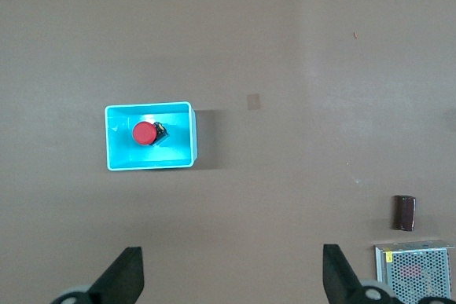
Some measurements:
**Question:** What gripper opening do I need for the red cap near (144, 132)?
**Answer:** 3.9 centimetres

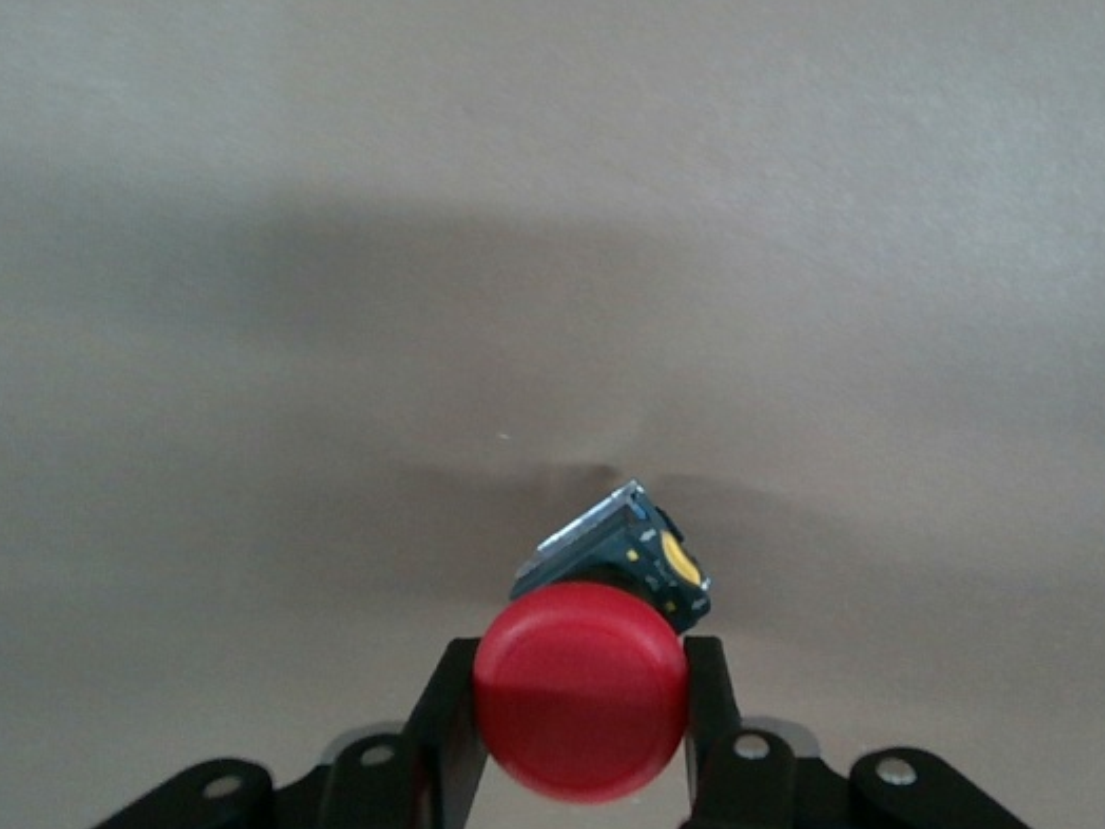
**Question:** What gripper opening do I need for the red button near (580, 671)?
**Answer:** 3.6 centimetres

